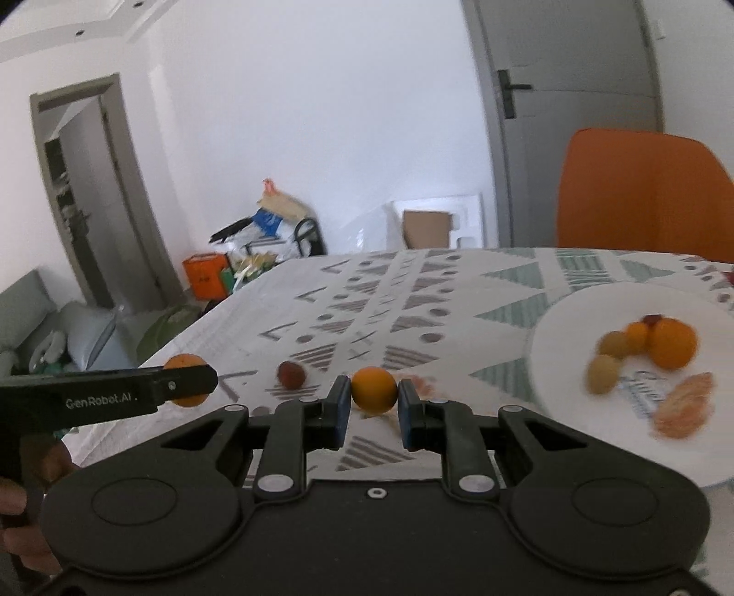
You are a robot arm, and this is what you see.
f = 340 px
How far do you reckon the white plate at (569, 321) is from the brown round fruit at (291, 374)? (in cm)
23.1 cm
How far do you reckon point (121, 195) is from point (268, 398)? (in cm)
290.3 cm
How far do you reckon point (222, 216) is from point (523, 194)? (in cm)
195.2 cm
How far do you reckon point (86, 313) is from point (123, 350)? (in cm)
35.8 cm
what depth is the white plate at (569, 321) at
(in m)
0.240 m
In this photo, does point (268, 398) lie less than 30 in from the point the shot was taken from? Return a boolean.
True
